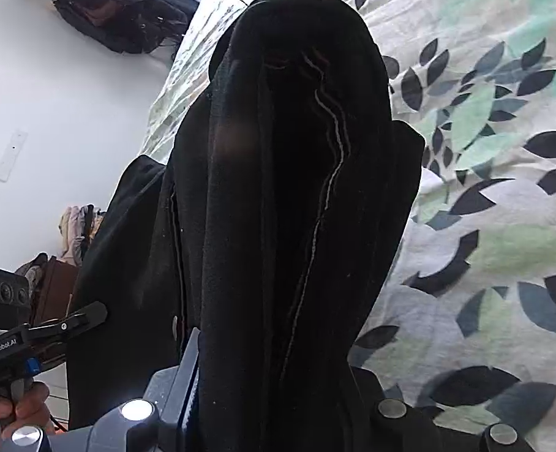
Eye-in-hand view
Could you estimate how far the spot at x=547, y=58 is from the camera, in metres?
0.182 metres
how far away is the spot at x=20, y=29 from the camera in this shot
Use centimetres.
189.1 centimetres
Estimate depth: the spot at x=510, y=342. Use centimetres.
14.8 centimetres
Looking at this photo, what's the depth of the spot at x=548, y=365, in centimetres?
12.8 centimetres
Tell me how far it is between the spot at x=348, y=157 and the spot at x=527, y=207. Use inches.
5.5 inches
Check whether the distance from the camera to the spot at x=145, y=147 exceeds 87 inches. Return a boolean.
False
